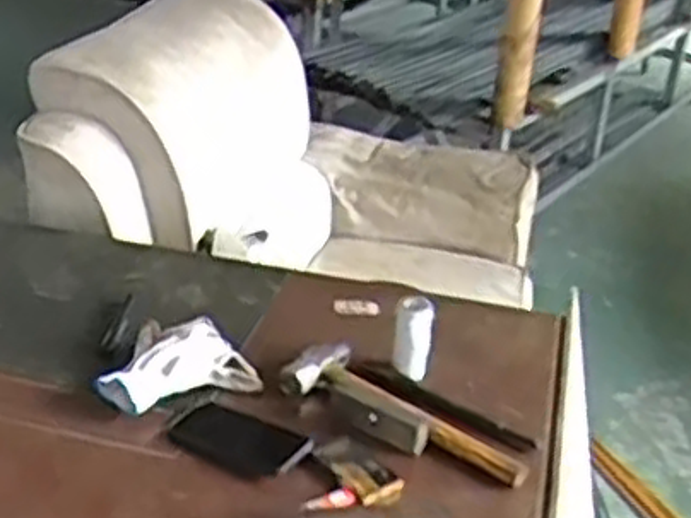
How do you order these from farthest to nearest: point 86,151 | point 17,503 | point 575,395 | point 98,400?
point 575,395, point 86,151, point 98,400, point 17,503

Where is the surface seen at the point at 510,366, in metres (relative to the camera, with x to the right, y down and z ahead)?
(0.213, 0.139, 1.352)

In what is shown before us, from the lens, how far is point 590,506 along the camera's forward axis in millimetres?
2223

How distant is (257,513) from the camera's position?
1057 millimetres

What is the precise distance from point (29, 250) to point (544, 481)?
0.81 meters

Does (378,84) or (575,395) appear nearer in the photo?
(575,395)

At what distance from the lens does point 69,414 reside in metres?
1.18

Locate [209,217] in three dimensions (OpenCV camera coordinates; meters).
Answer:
(-0.291, -0.088, 2.211)

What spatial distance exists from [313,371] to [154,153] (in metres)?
0.73

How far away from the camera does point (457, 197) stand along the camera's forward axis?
247.1cm

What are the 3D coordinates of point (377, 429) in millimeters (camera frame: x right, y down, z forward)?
(36, 196, 1190)

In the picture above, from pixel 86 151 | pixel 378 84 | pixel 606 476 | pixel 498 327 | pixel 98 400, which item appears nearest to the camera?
pixel 98 400

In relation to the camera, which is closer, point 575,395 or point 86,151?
point 86,151

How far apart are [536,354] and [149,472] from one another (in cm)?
53.0

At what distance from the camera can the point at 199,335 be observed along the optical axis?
4.208 ft

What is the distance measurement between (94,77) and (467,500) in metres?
1.07

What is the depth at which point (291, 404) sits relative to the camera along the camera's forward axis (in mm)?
1258

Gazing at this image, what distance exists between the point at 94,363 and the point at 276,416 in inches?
9.45

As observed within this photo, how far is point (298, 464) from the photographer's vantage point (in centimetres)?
111.5

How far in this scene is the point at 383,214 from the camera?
2.50m

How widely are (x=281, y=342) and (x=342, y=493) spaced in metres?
0.42

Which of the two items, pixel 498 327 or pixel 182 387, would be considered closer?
pixel 182 387

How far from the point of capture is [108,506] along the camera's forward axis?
1.07 meters
